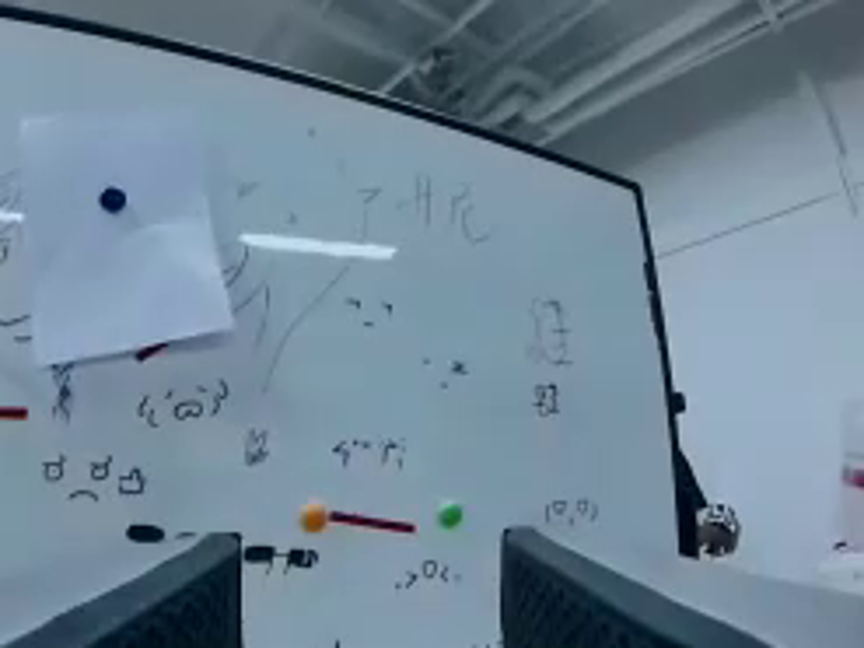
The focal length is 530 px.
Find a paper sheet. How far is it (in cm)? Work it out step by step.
Position in the image: (120, 281)
Opposite edges: (27, 241), (212, 226)
Size in the image = sqrt((212 - 27)**2 + (241 - 226)**2) = 186 px
Actual size ~ 21.1 cm
Distance = focal length * actual size / size in the image = 530 * 21.1 / 186 = 60.1 cm
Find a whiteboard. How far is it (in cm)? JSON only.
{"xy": [438, 352], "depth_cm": 67.5}
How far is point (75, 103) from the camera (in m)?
0.594
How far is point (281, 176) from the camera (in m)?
0.672
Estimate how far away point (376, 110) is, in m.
0.769
